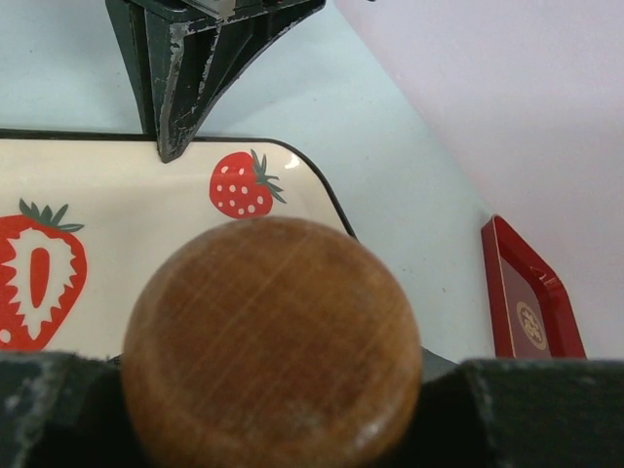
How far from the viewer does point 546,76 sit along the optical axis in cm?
50.9

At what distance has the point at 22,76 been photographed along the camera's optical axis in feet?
0.675

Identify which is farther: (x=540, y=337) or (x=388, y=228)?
(x=540, y=337)

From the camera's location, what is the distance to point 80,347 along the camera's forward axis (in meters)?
0.164

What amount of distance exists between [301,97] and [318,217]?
14.3cm

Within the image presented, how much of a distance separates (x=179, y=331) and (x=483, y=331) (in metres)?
0.399

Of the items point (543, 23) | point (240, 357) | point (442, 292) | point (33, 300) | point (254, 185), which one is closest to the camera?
point (240, 357)

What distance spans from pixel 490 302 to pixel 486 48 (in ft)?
1.012

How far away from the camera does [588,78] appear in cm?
49.3

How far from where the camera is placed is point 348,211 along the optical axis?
352mm

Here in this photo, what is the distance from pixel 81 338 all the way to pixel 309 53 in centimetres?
38.1

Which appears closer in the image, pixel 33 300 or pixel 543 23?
pixel 33 300

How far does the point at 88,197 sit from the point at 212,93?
3.29 inches

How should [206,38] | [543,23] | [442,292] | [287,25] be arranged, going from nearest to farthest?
[206,38] → [287,25] → [442,292] → [543,23]

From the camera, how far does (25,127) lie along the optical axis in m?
0.194

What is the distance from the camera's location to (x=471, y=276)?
0.450 metres

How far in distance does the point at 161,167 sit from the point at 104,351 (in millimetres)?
105

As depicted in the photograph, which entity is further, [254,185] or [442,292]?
[442,292]

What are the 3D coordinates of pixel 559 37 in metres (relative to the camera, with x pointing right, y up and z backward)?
(0.277, 0.221, -0.489)

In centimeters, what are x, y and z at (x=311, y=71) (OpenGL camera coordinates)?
(-0.1, 16.6, -42.9)

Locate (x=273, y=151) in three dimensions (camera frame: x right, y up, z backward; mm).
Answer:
(-28, 58, -294)

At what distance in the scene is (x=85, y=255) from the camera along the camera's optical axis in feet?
0.596

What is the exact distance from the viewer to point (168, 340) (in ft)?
0.200
